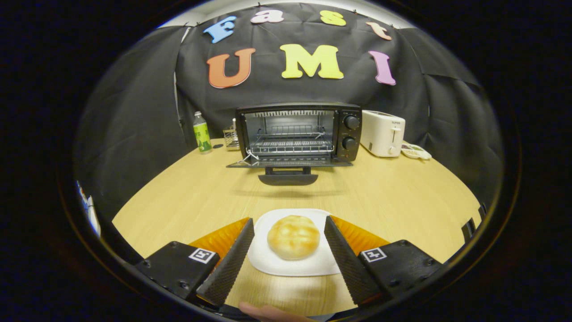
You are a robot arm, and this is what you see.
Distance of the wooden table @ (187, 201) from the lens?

29.4 cm

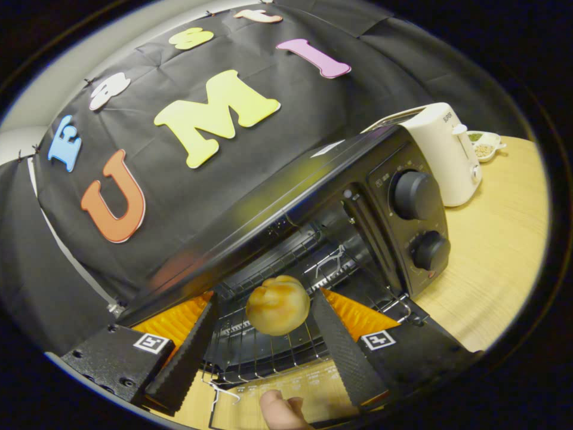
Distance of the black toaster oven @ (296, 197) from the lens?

10.5 cm

